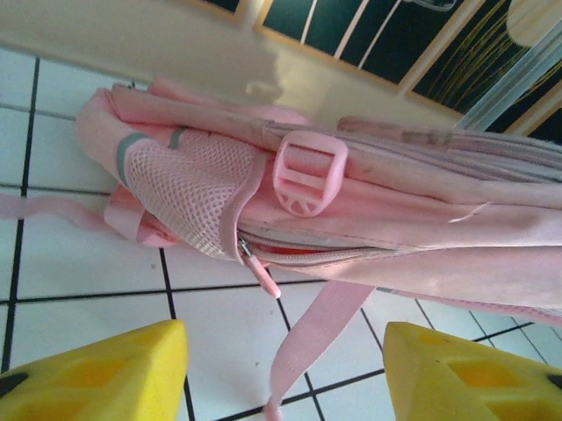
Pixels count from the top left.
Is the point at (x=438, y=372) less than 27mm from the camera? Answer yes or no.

no

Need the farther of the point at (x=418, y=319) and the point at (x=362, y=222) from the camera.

the point at (x=418, y=319)

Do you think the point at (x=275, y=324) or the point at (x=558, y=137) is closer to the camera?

the point at (x=275, y=324)

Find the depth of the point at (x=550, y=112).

707mm

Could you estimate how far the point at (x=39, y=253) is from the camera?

245mm

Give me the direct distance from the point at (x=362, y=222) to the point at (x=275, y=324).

187mm

